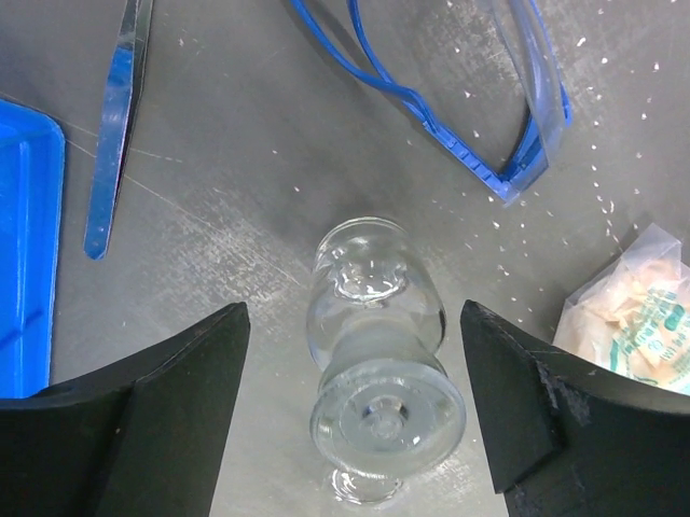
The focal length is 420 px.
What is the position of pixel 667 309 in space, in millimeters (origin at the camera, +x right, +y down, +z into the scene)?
(128, 20, 169)

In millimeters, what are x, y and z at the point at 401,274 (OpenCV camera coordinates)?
(16, 5, 134)

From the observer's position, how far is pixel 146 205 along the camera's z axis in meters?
0.169

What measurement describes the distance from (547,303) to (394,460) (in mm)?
120

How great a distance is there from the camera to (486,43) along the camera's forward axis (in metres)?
0.144

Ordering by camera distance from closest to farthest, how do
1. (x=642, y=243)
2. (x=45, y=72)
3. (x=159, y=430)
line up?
(x=159, y=430), (x=45, y=72), (x=642, y=243)

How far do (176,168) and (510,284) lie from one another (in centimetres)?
14.9

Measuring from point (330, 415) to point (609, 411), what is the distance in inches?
2.33

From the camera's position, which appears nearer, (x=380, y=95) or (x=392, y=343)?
(x=392, y=343)

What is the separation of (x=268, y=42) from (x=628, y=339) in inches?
7.27

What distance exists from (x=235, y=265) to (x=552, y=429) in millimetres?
138

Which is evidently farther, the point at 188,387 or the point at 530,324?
the point at 530,324

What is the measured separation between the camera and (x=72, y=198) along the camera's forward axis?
0.548ft

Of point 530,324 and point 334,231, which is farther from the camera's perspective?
point 530,324

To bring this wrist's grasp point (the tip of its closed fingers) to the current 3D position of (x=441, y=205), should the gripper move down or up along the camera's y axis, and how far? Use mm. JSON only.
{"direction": "up", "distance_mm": 41}

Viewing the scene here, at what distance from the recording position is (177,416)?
0.300 ft

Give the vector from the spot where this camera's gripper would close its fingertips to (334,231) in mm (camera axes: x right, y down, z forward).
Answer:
(-7, -31, 24)

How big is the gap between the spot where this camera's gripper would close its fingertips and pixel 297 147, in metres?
0.066

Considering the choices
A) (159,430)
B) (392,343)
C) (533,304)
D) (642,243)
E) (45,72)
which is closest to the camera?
(159,430)

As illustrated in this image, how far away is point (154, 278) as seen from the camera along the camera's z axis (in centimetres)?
18.4

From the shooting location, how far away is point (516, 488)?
97 millimetres

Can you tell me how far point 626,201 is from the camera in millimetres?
171

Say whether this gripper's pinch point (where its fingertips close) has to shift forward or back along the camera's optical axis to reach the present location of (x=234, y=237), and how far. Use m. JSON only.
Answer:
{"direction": "forward", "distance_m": 0.026}

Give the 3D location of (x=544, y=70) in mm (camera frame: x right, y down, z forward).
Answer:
(69, -67, 148)

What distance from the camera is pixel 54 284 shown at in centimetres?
18.1

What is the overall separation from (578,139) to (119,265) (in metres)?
0.194

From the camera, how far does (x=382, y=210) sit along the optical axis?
17.1 centimetres
